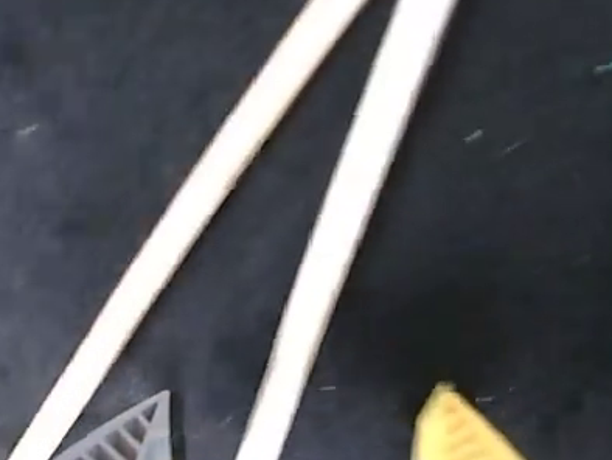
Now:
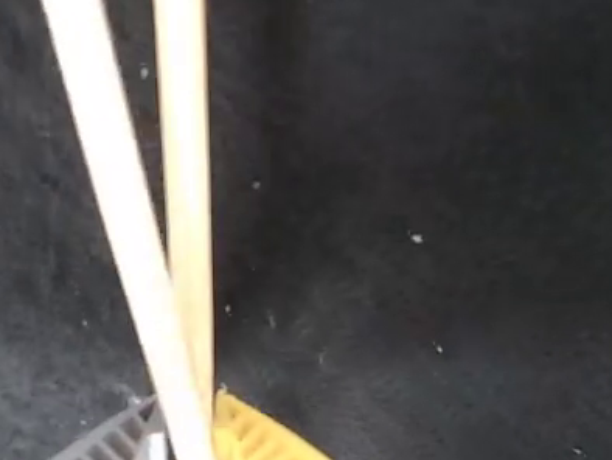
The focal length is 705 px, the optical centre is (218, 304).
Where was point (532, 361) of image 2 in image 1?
out of view
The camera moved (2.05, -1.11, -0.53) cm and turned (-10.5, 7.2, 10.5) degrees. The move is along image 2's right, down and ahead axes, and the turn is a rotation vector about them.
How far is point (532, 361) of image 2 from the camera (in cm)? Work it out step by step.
Same point in image 1: out of view, so can't triangulate
Estimated depth ≈ 13.3 cm
